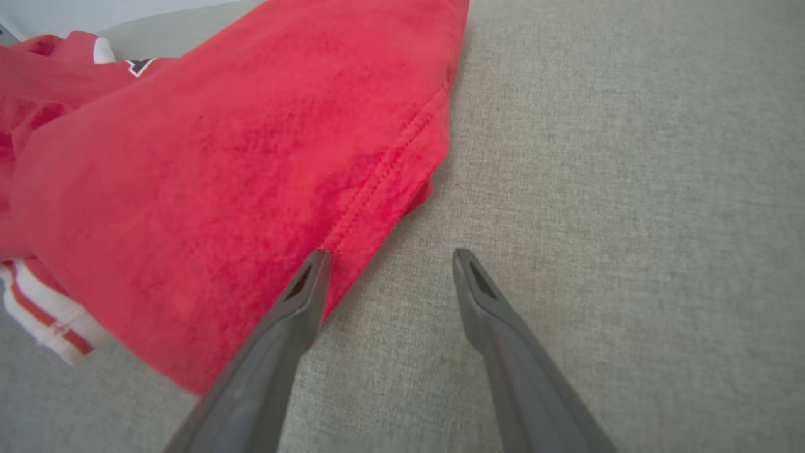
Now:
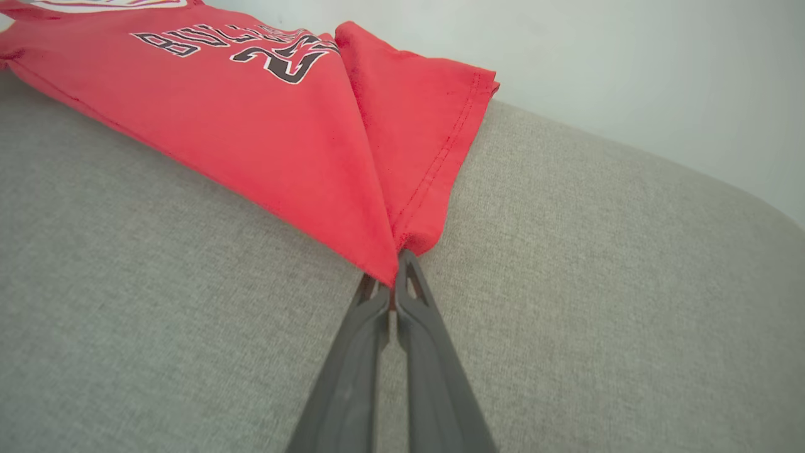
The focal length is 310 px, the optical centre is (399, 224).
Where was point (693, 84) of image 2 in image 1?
out of view
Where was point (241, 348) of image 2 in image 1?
[536, 206]
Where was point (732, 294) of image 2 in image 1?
out of view
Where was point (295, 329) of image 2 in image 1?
[583, 180]
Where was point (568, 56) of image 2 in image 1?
out of view
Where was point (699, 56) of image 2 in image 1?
out of view
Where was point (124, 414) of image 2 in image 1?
[449, 284]
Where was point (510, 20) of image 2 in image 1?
out of view
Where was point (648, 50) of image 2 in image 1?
out of view
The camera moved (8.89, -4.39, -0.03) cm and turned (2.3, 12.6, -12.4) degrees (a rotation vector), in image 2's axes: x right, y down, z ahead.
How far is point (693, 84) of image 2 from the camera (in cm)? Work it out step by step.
Same point in image 1: out of view, so can't triangulate
Estimated depth ≈ 33.4 cm
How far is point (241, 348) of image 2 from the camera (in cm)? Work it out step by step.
Same point in image 1: (536, 206)
Lens distortion: small
Corrected for the turn = (536, 206) rotated by (-2.3, -12.6, 12.4) degrees = (460, 240)
Parallax in x = 460 - 241 = 219 px
Pixels from centre = 460 - 399 = 61 px
Depth = (focal length · move right - pixels from centre · move ahead) / parallax = (310 · 8.89 - 61 · (-0.03)) / 219 = (2755.9 - (-1.83)) / 219 = 2757.73 / 219 = 12.6 cm
